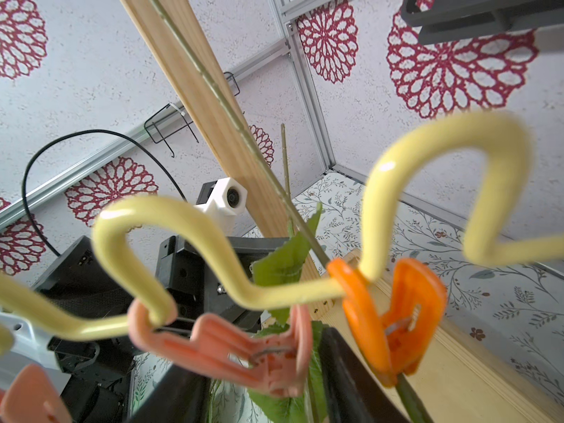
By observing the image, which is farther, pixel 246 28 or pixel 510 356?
pixel 246 28

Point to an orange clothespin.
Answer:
[392, 315]

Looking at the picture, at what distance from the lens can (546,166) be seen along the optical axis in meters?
0.351

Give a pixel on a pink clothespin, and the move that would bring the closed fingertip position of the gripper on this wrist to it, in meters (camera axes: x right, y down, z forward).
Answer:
(224, 348), offset (-0.013, -0.008, -0.021)

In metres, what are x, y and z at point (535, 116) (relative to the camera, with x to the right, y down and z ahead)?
(0.329, -0.115, 0.329)

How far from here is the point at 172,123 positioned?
572 millimetres

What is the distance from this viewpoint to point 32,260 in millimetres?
563

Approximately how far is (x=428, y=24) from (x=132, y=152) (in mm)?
622

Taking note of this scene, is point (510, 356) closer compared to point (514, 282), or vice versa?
point (510, 356)

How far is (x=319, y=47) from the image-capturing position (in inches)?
22.75

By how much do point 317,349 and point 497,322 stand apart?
1.258 feet

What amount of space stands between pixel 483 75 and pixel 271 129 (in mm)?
486

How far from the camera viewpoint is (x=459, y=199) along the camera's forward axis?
49.7cm

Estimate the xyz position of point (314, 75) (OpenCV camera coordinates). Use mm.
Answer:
(88, -351, 656)

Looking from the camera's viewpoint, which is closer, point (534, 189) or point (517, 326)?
point (517, 326)

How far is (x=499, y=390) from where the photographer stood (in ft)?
0.969

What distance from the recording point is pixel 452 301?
392 millimetres

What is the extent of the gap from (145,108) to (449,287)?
0.712 m

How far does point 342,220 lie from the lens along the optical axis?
1.990 ft
